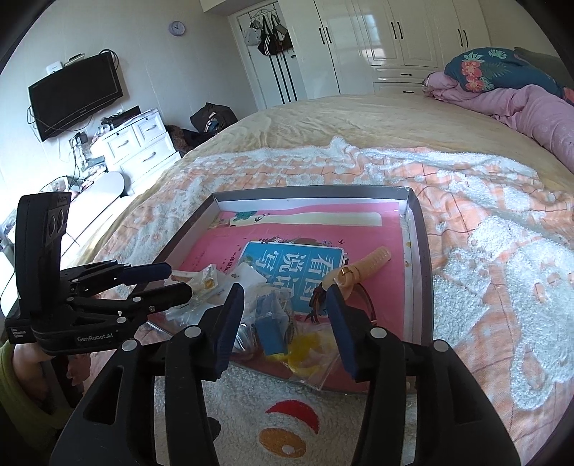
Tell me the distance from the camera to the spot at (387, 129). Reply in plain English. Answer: From the look of it, the spot at (387, 129) is 0.543m from the camera.
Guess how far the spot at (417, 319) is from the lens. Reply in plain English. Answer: The spot at (417, 319) has a depth from the camera of 0.146m.
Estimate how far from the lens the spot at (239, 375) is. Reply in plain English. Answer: The depth of the spot at (239, 375) is 0.161m.
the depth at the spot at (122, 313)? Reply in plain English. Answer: The range from the camera to the spot at (122, 313) is 0.114m.
